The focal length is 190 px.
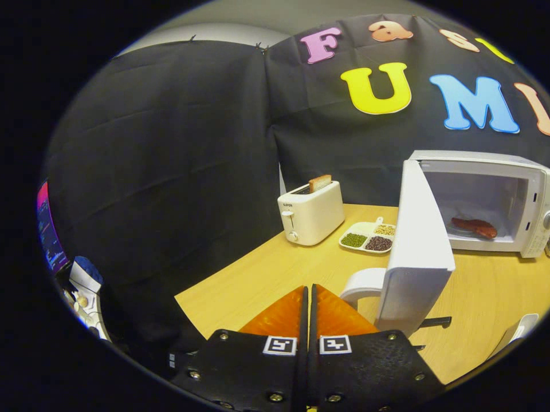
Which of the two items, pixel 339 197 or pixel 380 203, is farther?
pixel 380 203

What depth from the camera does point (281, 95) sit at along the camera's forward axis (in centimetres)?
86.6

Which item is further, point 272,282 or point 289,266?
point 289,266

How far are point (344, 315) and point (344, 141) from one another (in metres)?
0.833

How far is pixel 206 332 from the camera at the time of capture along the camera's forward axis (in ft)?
0.902

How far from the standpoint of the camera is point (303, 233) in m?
0.510

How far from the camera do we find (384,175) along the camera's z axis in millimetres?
687

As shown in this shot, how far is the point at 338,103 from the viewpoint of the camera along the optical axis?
0.713 meters

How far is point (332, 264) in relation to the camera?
421 mm

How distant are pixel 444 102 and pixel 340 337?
87.8 centimetres

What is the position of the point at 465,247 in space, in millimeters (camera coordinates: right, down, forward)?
(425, 107, 248)

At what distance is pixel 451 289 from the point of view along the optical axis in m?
0.189

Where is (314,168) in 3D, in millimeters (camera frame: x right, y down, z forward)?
(191, -218, 910)

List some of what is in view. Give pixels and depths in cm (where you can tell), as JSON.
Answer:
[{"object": "white toaster", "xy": [310, 213], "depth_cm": 48.9}, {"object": "reddish food", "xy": [474, 227]}, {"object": "microwave", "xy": [490, 201]}, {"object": "wooden bench", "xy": [261, 274], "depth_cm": 45.8}]

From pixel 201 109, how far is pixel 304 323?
3.007ft

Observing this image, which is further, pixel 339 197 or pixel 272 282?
pixel 339 197

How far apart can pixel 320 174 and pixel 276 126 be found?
407 mm

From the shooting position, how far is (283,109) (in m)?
0.893
